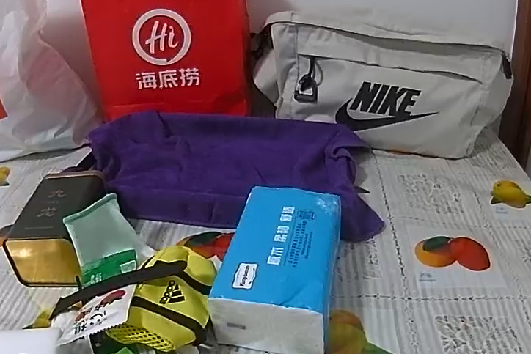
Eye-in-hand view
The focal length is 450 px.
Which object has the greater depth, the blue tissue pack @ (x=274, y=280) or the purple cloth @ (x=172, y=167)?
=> the purple cloth
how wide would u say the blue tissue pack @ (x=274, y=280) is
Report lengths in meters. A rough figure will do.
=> about 0.09 metres
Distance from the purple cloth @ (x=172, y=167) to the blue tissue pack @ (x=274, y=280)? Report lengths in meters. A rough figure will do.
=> about 0.30 metres
